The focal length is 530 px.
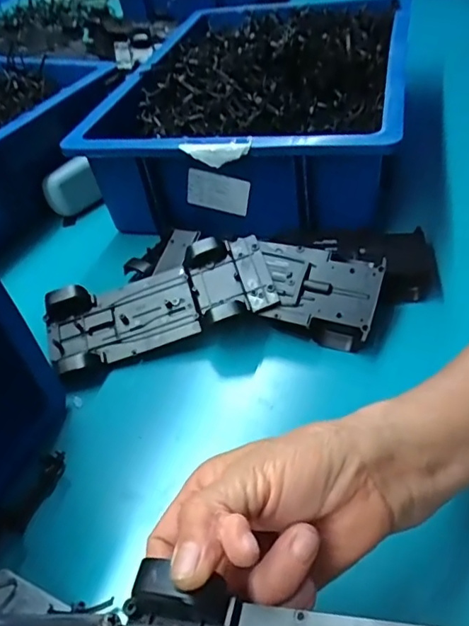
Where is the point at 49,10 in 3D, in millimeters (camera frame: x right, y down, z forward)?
(-434, -710, 1229)

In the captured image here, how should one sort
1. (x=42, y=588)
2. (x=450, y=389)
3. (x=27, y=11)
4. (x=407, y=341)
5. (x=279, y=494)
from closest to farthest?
(x=279, y=494) → (x=450, y=389) → (x=42, y=588) → (x=407, y=341) → (x=27, y=11)

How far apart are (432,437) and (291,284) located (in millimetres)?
203

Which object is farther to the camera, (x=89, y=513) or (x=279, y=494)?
(x=89, y=513)

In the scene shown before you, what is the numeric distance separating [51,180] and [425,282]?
1.360ft

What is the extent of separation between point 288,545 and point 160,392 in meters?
0.217

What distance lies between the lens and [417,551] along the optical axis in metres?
0.290

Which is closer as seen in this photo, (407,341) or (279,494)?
(279,494)

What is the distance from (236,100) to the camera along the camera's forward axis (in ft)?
1.950

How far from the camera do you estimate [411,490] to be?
24.1 cm

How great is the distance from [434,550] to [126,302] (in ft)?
0.972

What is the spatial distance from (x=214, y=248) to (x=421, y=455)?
0.255m

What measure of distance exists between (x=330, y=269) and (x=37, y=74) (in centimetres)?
52.0

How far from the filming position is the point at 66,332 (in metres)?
0.449

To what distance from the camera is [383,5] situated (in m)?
0.714

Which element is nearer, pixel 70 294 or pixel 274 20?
pixel 70 294

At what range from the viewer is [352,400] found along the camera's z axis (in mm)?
398

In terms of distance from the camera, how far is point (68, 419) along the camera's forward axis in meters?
0.400

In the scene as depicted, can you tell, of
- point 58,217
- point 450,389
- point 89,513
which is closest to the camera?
point 450,389

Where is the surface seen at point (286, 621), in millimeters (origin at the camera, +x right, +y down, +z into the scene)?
(19, 110, 190)

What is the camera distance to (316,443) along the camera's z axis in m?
0.227

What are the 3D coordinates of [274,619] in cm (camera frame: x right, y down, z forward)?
(1.4, 11.1, 19.2)

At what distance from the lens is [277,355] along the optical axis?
1.402ft
